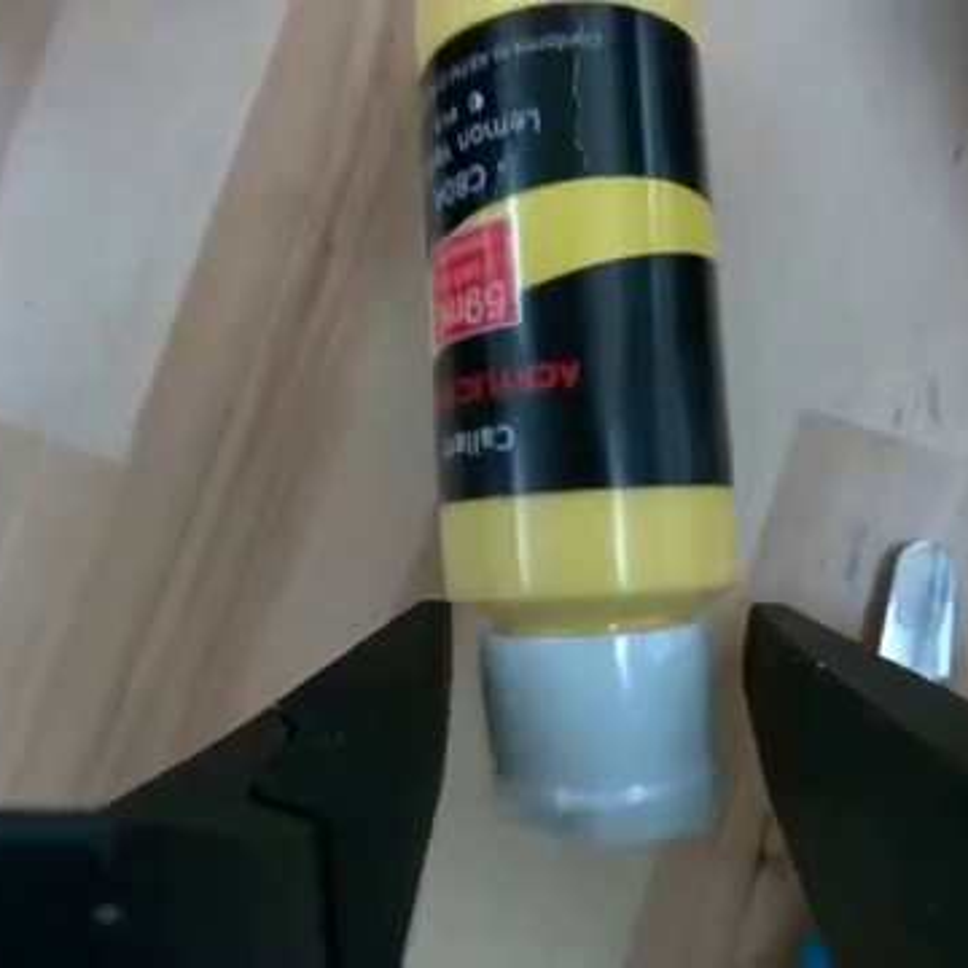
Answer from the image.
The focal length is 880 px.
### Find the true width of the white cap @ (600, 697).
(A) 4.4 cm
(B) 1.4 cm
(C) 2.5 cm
C

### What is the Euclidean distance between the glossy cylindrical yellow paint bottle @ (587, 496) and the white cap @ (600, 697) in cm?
2.2 cm

